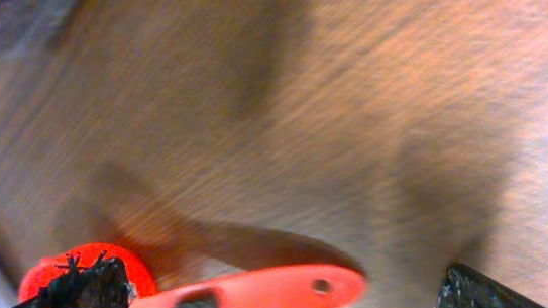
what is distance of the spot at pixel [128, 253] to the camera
approx. 0.160 m
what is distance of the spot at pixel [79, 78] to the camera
approx. 0.148 m
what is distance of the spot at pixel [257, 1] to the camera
approx. 0.101 m
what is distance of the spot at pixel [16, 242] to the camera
approx. 0.217 m
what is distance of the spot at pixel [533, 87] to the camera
approx. 0.074 m
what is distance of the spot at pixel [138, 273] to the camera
approx. 0.156 m
